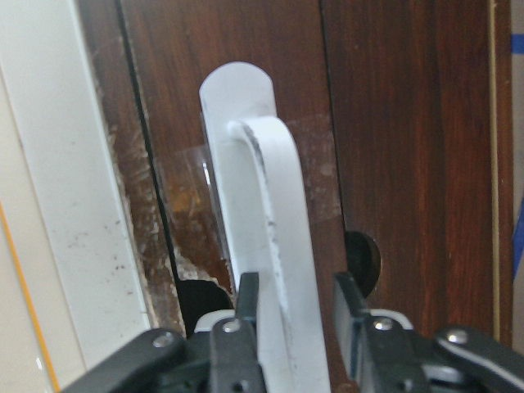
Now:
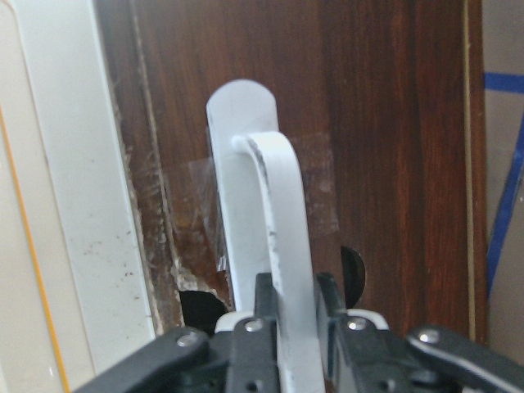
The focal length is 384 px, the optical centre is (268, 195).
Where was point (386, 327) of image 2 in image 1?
[412, 327]
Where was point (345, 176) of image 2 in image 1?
[357, 154]
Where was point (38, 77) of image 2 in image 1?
[5, 48]
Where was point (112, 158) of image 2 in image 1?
[95, 139]
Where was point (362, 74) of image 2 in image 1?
[375, 38]
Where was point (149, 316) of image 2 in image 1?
[144, 312]
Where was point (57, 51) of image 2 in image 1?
[26, 18]
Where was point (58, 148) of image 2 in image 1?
[33, 129]
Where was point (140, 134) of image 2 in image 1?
[125, 112]
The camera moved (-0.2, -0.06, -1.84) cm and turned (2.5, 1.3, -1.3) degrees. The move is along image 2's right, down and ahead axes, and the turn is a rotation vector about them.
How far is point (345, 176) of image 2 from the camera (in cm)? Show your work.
Match in image 1: (357, 154)
Lens distortion: small
Without the rotation = (357, 154) rotated by (-2.5, -1.3, 1.3) degrees = (348, 173)
Disparity in x = 348 - 345 = 3 px, too small to triangulate
Depth by eye ~ 20.1 cm
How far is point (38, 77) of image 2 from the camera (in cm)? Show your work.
Match in image 1: (5, 48)
Lens distortion: small
Without the rotation = (5, 48) rotated by (-2.5, -1.3, 1.3) degrees = (0, 59)
Disparity in x = 0 - 38 = -38 px
Pixels from centre = 0 - 268 = -268 px
Depth = (focal length * move right - pixels from centre * move ahead) / disparity = (384 * (-0.2) - (-268) * (-1.84)) / (-38) = (-76.8 - 493.12) / (-38) = -569.92 / (-38) = 15.0 cm
